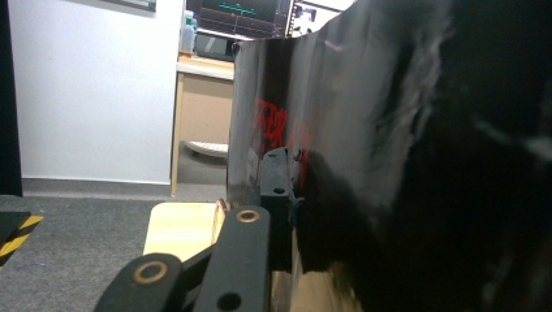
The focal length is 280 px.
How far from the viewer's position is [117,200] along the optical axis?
143.6cm

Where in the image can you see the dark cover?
(391, 130)

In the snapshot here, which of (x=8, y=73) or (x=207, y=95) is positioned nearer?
(x=8, y=73)

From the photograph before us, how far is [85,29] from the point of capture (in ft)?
3.863

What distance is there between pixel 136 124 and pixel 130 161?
20.7 centimetres

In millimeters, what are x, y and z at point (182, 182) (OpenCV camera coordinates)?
(-560, 159, 1689)

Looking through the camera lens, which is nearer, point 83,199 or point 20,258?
point 20,258

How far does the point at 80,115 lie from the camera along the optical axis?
1.300 meters

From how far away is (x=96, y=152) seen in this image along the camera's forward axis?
1.386 metres

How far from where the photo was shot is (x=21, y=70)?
1.177m

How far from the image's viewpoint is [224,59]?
5.284 ft

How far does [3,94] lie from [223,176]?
44.72 inches

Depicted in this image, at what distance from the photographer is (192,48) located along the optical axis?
136.4 centimetres

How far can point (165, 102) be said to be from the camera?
4.518 ft

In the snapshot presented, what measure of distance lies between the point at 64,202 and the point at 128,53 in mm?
774

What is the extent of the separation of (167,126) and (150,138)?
10.5 cm

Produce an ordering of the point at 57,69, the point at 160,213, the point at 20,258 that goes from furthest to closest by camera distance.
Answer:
the point at 57,69 → the point at 20,258 → the point at 160,213

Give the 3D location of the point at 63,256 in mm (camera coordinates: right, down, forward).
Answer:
(-811, 383, 1064)
